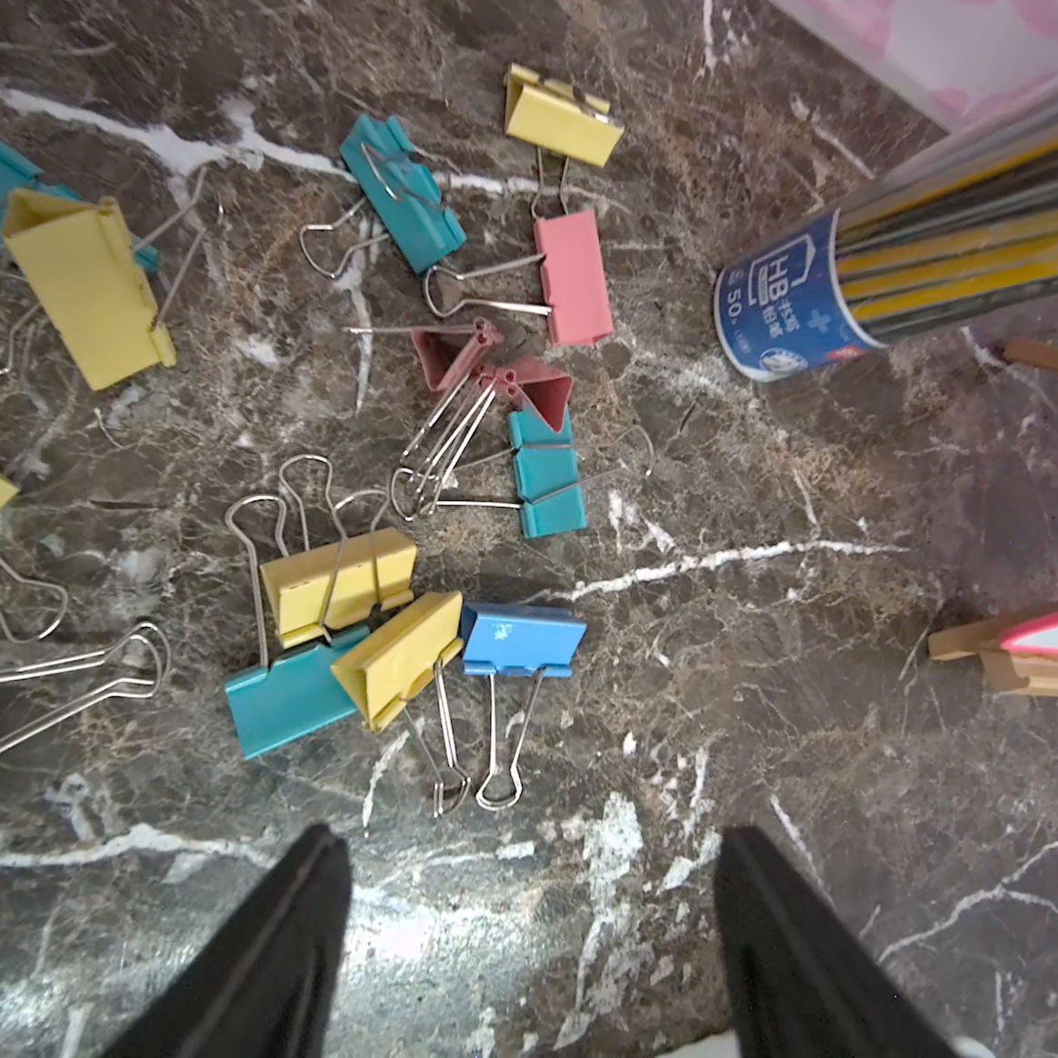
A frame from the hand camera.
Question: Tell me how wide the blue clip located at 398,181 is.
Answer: approx. 2.8 cm

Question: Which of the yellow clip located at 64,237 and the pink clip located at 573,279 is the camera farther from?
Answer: the pink clip

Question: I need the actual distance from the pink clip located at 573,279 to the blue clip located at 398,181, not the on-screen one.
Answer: approx. 8.1 cm

